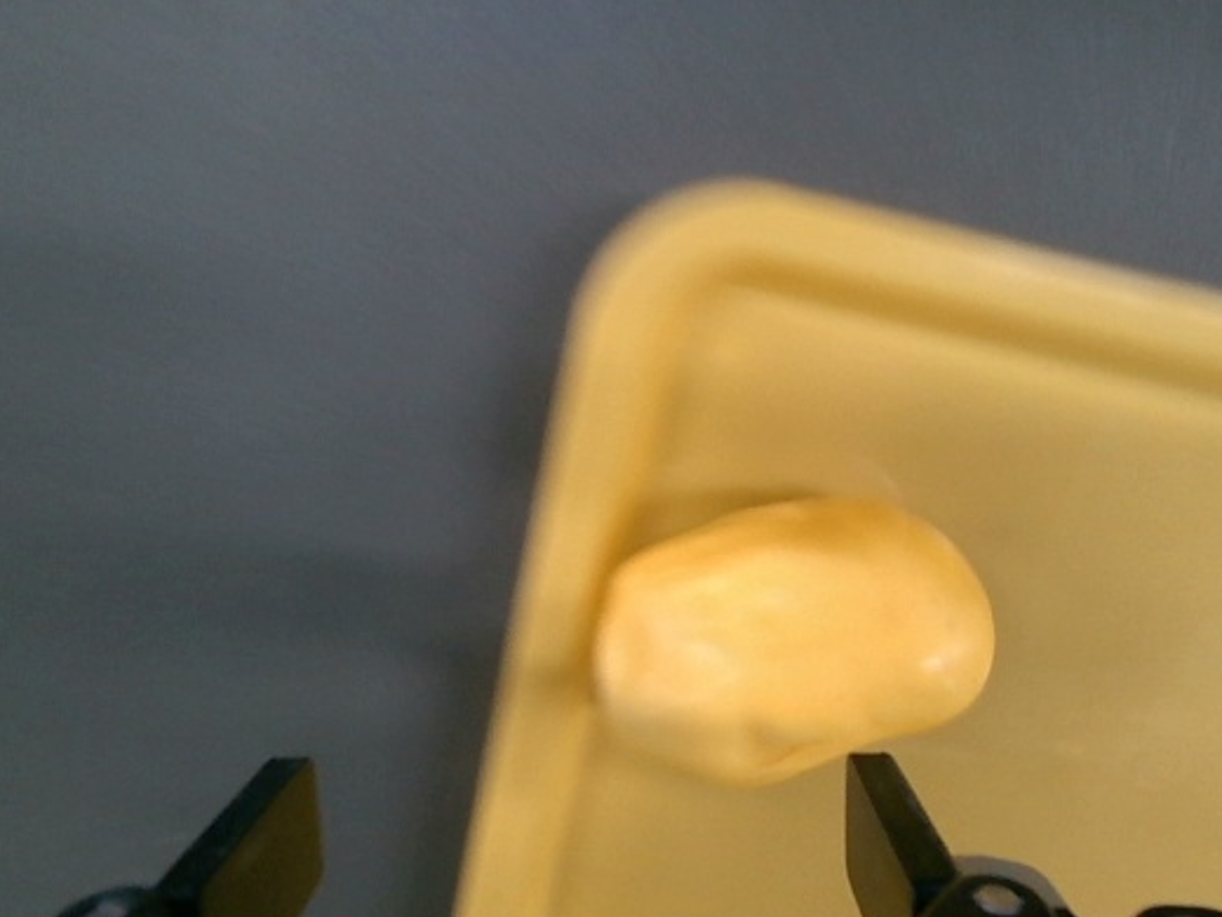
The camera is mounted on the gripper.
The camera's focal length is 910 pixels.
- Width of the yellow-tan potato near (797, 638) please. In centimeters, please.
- Around 6.5 centimeters across.
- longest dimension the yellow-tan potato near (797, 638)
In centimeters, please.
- It's 10.3 centimeters long.
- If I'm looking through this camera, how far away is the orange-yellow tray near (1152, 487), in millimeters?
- Close to 250 millimeters.
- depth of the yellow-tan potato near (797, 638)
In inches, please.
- 8.5 inches or so.
